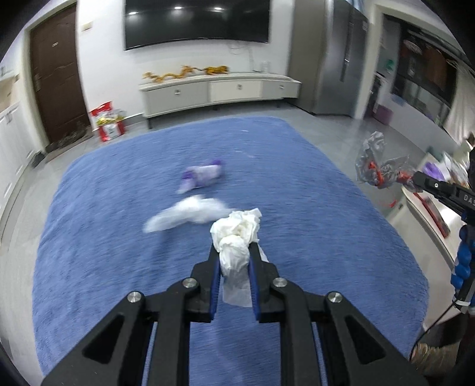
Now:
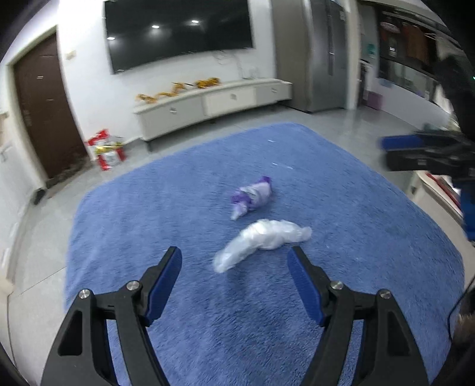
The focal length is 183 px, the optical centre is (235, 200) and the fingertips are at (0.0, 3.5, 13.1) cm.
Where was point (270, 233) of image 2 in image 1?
[199, 209]
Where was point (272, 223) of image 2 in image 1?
[203, 200]
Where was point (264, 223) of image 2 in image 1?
[195, 199]
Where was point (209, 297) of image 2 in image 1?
[139, 253]
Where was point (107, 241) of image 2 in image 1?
[80, 199]
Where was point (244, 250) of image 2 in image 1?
[174, 219]
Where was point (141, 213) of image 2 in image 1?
[112, 179]
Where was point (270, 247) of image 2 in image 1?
[198, 222]
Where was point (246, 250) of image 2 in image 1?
[176, 220]
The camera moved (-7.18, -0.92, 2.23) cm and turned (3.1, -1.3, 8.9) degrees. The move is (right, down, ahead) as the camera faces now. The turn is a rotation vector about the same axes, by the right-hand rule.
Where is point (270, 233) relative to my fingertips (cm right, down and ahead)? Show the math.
Match in image 1: (199, 209)
Lens distortion: small
Corrected for the turn = (199, 209) rotated by (-3.1, 1.3, -8.9) degrees = (206, 224)
Disparity in x = 206 - 270 = -64 px
Pixels from centre = 206 - 235 = -29 px
Depth = (focal length * move right - pixels from centre * move ahead) / disparity = (183 * (-7.18) - (-29) * 2.23) / (-64) = (-1313.94 - (-64.67)) / (-64) = -1249.27 / (-64) = 19.5 cm
Right of the camera ~ 3.9 cm
Down from the camera ~ 3.6 cm
From the fingertips = (right, down, depth) - fingertips = (3.9, 3.6, 19.5) - (0.0, 3.5, 13.1) = (3.9, 0.1, 6.4) cm
If I closed now, would that point be between the fingertips? no
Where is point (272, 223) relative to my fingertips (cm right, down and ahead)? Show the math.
Match in image 1: (203, 200)
Lens distortion: small
Corrected for the turn = (203, 200) rotated by (-3.1, 1.3, -8.9) degrees = (208, 214)
Disparity in x = 208 - 272 = -64 px
Pixels from centre = 208 - 235 = -27 px
Depth = (focal length * move right - pixels from centre * move ahead) / disparity = (183 * (-7.18) - (-27) * 2.23) / (-64) = (-1313.94 - (-60.21)) / (-64) = -1253.73 / (-64) = 19.6 cm
Right of the camera = (x - centre x) * depth / focal length = (272 - 235) * 19.6 / 183 = 4.0 cm
Down from the camera = (y - centre y) * depth / focal length = (223 - 200) * 19.6 / 183 = 2.5 cm
From the fingertips = (right, down, depth) - fingertips = (4.0, 2.5, 19.6) - (0.0, 3.5, 13.1) = (4.0, -1.0, 6.5) cm
If I closed now, would that point be between the fingertips? no
